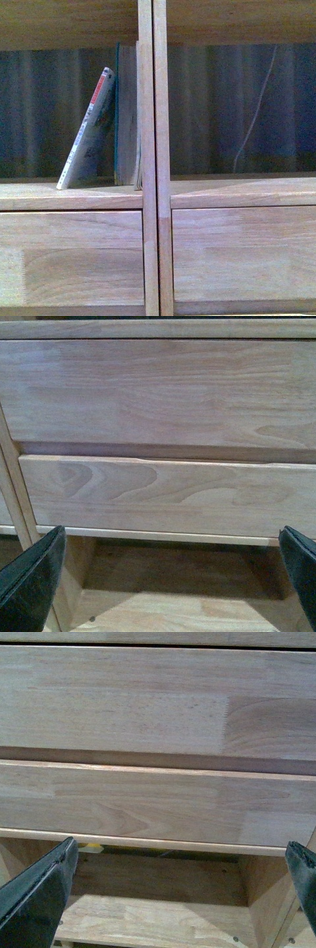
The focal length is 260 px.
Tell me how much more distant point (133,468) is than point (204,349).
Approx. 93 millimeters
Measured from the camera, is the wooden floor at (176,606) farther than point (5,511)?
Yes
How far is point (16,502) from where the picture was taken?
Approx. 443 millimeters
